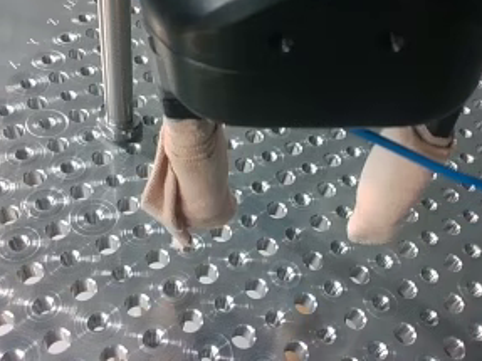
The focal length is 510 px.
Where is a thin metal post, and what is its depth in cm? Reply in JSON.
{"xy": [120, 123], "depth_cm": 22.9}
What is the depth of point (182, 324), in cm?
18.5
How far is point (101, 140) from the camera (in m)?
0.233
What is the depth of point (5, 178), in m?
0.210
